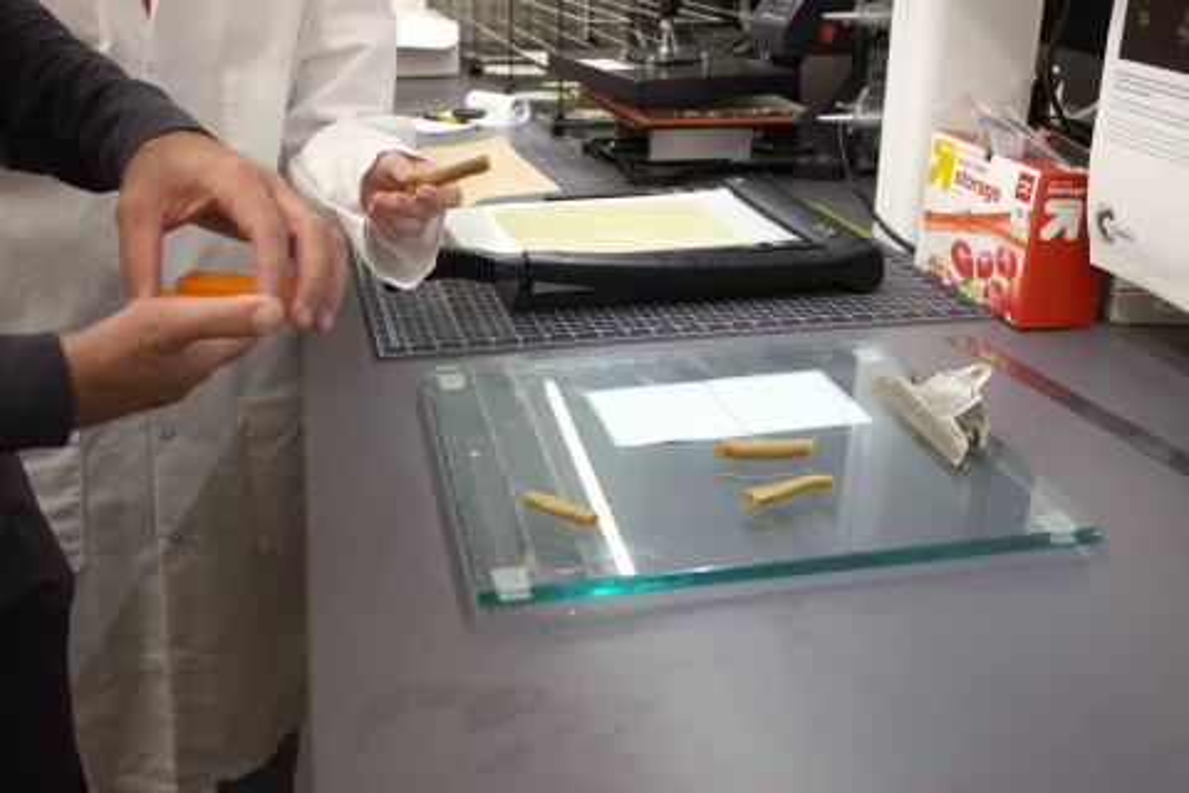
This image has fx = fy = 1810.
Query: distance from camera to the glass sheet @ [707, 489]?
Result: Approximately 5.2 feet.
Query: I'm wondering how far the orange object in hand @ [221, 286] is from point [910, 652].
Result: It's about 2.1 feet.
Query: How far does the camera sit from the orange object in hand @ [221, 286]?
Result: 4.9 feet or so.
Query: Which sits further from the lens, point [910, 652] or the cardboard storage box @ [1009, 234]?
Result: The cardboard storage box @ [1009, 234] is deeper.
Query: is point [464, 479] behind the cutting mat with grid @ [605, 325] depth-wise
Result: Nope.
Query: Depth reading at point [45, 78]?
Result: The camera is 5.7 feet from point [45, 78].
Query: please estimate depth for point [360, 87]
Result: Its depth is about 6.8 feet.
